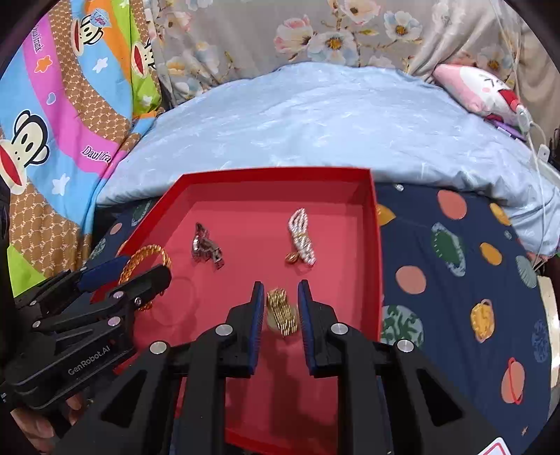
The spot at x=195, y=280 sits 206 millimeters from the camera.
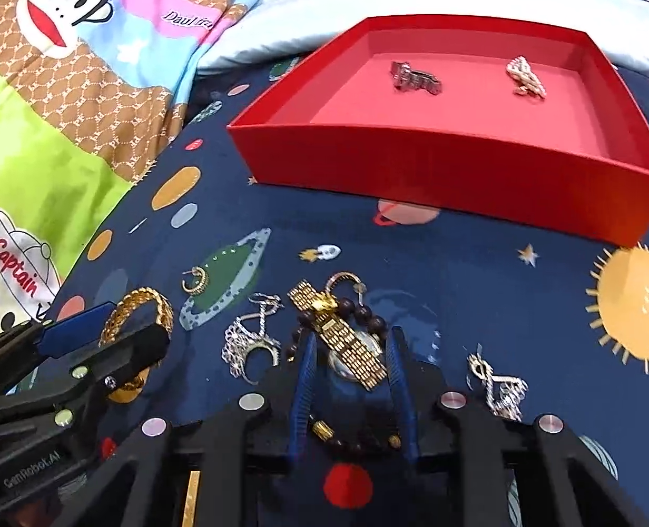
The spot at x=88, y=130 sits 331 millimeters from the camera.
